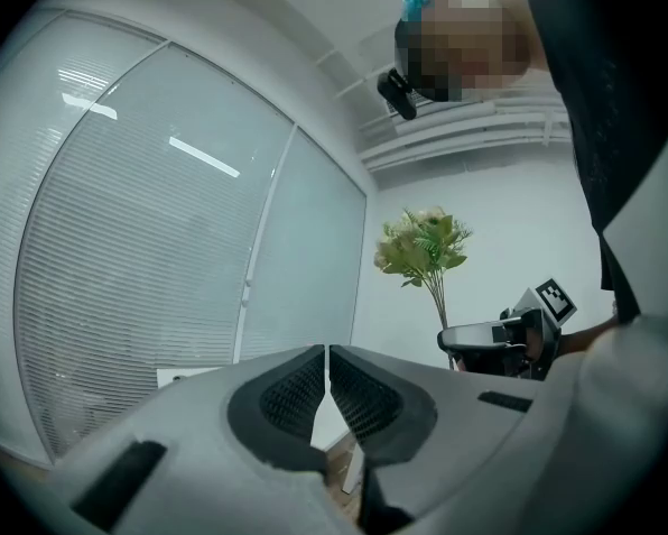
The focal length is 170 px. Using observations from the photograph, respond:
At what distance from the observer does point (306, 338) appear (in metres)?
1.130

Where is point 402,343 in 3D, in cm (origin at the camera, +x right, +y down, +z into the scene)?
(59.3, 65.5, 134.0)

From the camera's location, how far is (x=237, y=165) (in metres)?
0.749

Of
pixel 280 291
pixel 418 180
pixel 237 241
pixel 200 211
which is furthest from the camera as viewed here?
pixel 418 180

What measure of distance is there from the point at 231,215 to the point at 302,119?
1.014 meters

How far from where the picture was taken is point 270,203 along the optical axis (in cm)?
92.3

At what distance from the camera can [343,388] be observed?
0.087m

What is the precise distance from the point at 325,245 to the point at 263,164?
28.04 inches

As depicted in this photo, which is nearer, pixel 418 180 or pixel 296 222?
pixel 296 222

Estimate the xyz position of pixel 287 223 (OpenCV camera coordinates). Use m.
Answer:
(-0.293, -0.277, 1.025)

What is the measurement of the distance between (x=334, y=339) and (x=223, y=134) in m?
1.622

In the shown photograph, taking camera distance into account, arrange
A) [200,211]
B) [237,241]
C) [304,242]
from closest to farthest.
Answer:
[200,211], [237,241], [304,242]

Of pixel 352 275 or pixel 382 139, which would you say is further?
pixel 382 139

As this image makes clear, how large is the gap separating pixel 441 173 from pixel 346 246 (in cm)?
146.4

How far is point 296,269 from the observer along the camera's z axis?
1078mm

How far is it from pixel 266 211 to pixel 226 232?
0.865 feet

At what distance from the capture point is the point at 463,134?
3.903ft

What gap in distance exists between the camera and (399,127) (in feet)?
4.459

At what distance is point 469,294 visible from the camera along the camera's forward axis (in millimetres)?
1203

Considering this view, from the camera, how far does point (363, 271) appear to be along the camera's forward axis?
5.515 ft

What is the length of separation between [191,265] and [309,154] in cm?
113.8

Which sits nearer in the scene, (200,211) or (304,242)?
(200,211)

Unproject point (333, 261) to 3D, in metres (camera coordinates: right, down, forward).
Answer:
(-0.004, -0.046, 1.368)
